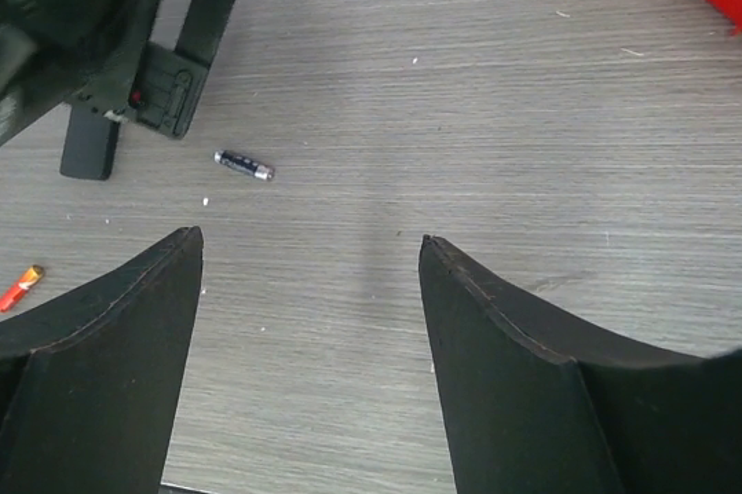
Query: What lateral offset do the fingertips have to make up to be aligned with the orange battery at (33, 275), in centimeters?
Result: left by 20.8 centimeters
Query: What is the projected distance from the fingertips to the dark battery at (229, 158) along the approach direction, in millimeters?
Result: 169 millimeters
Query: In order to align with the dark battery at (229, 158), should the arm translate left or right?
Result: left
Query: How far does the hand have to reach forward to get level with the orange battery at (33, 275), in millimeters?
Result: 117 millimeters
